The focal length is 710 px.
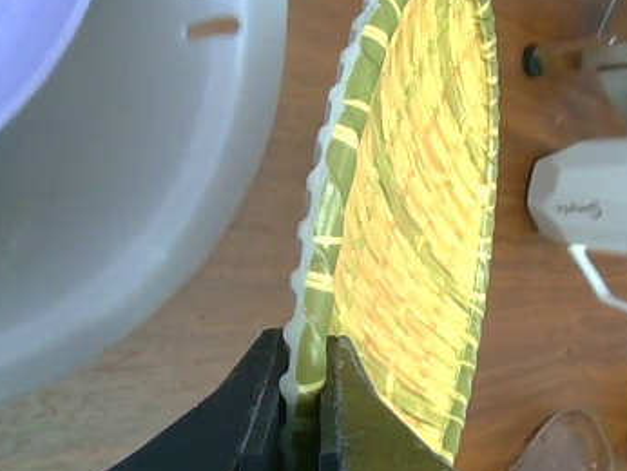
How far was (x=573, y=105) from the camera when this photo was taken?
53.6cm

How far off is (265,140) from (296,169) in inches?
7.61

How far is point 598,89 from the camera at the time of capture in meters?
0.557

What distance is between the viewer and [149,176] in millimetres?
176

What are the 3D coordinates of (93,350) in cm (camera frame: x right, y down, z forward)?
(-4.9, 2.6, 16.0)

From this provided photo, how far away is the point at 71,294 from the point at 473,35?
0.132 meters

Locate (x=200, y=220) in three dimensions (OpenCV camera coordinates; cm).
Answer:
(-2.7, -0.4, 17.1)

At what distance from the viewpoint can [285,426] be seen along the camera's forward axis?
10.9cm

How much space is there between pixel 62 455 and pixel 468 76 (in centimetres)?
23.1

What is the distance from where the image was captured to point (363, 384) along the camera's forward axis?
0.361 ft

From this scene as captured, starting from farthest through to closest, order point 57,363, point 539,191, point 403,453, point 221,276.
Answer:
1. point 539,191
2. point 221,276
3. point 57,363
4. point 403,453

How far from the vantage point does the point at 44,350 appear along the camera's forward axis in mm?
152

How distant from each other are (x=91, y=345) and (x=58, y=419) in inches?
6.57

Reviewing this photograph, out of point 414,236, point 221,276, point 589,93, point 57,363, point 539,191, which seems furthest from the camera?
point 589,93

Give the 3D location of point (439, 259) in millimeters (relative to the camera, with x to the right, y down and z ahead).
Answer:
(38, 7, 210)

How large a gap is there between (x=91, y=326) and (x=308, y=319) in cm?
6.4

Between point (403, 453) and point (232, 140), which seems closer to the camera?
point (403, 453)

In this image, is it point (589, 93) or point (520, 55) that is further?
point (589, 93)

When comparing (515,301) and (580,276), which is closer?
(515,301)

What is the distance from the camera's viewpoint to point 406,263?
19.2 centimetres

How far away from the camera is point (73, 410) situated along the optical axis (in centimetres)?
30.9

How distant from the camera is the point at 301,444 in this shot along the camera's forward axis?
0.359 feet

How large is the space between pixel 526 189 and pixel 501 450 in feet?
0.627
